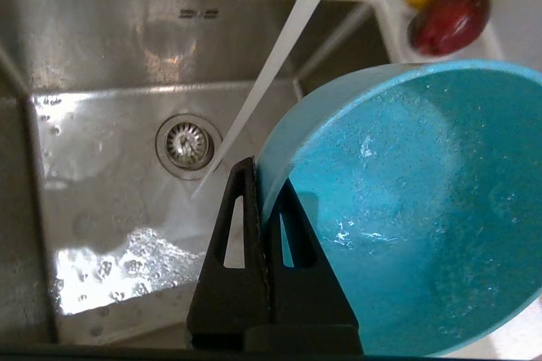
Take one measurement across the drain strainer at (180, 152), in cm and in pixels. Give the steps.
Physical span ≈ 10.7 cm
Edge pixels: (170, 173), (199, 117)
Span in the image = sqrt((199 - 170)^2 + (173 - 117)^2) = 63 px
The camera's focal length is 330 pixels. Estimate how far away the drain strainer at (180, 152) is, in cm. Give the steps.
Depth = focal length * physical span / span in the image = 330 * 10.7 / 63 = 56.0 cm
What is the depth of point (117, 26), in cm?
37.9
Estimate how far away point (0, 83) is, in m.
0.38
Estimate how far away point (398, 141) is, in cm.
14.0
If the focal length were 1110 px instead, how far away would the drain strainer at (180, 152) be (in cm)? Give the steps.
Depth = focal length * physical span / span in the image = 1110 * 10.7 / 63 = 188.5 cm
